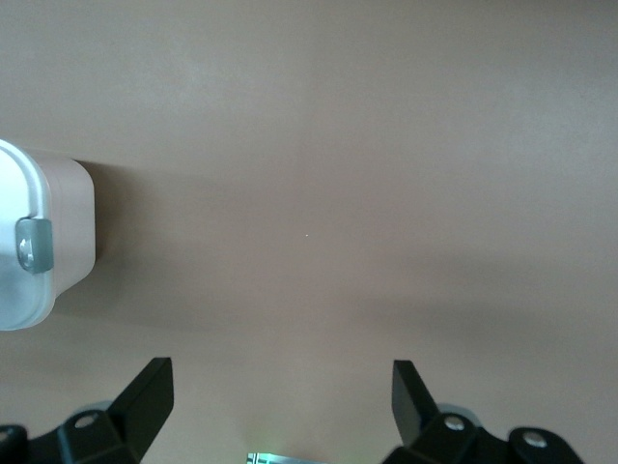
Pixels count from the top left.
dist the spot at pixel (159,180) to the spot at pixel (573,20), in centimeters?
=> roughly 62.3 centimeters
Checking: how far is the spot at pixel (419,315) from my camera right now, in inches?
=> roughly 23.6 inches
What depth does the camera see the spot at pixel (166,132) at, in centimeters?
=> roughly 55.6 centimeters
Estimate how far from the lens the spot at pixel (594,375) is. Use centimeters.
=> roughly 60.8 centimeters
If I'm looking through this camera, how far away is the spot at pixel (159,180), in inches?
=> roughly 22.5 inches
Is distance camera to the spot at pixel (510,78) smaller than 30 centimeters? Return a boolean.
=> false
